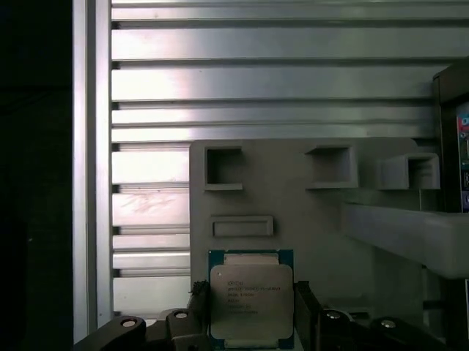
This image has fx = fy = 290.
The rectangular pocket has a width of 2 cm.
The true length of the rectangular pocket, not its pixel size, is 5 cm.
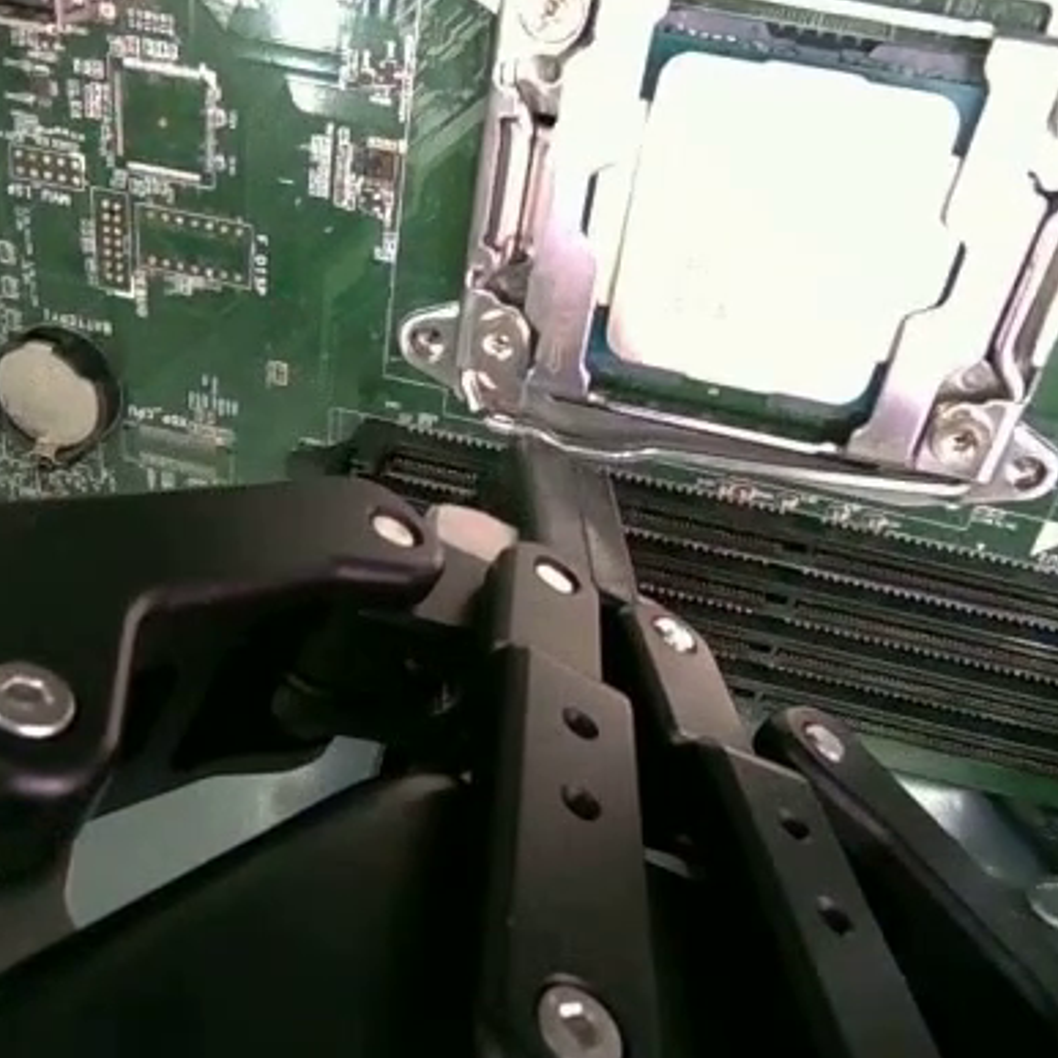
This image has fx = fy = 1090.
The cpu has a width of 4 cm.
